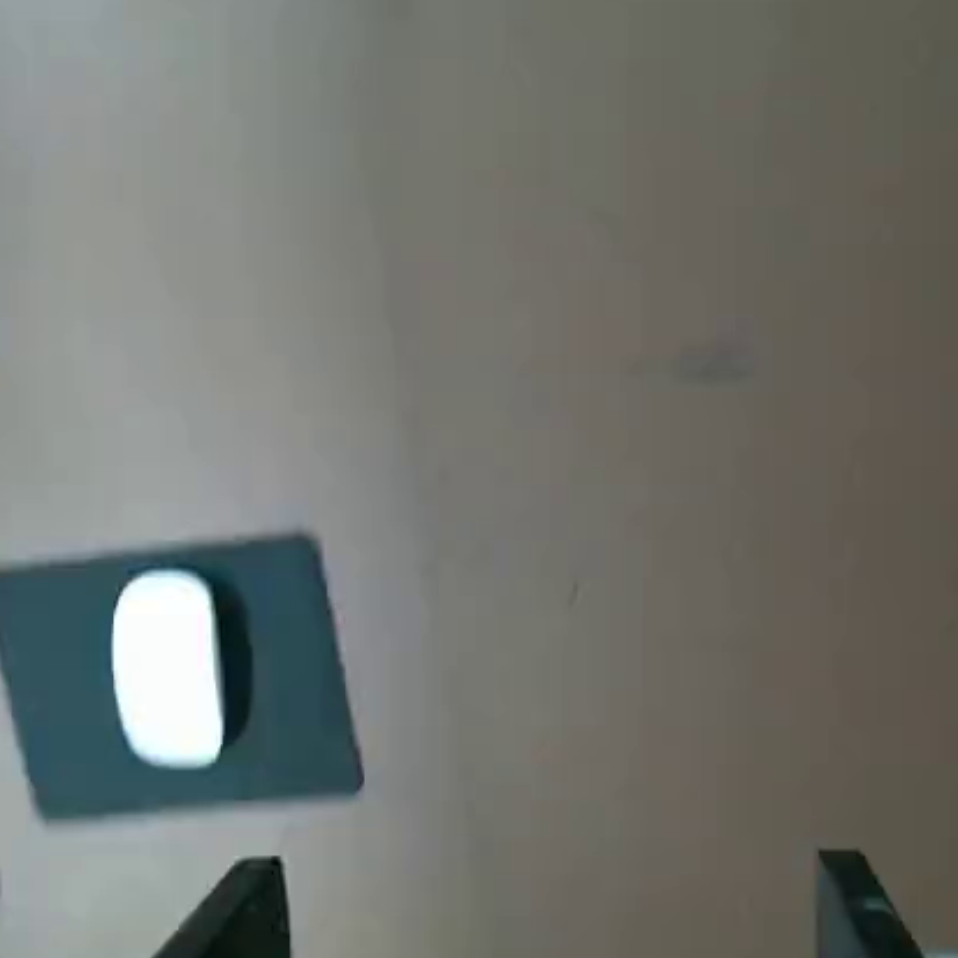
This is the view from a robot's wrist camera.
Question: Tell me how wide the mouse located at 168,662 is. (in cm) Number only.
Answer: 6.3

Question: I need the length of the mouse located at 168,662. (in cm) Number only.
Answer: 11.7

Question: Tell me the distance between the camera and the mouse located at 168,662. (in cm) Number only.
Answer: 51.0

